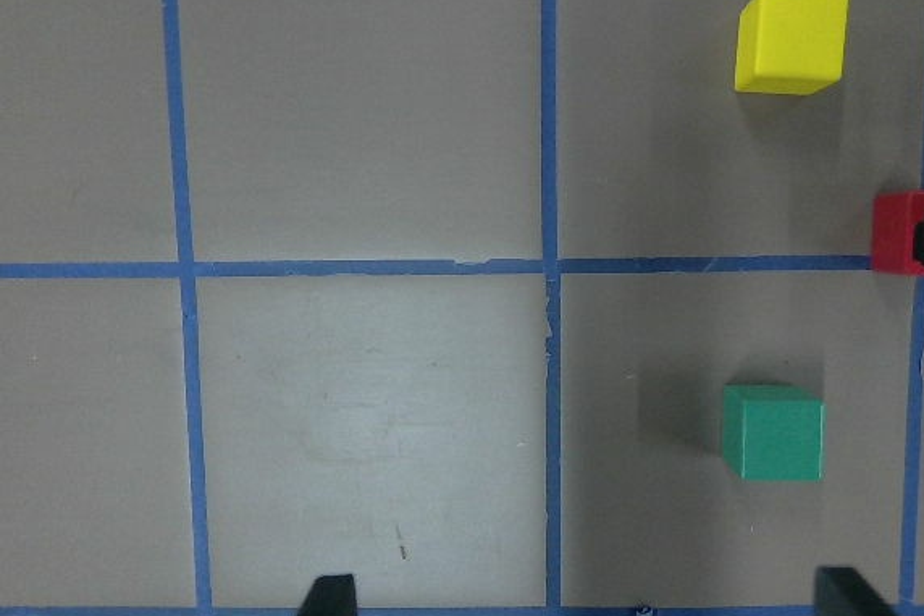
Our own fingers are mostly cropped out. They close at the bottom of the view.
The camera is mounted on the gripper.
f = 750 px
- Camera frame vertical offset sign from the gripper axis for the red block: up
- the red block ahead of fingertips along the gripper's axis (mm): 299
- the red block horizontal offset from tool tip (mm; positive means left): -210
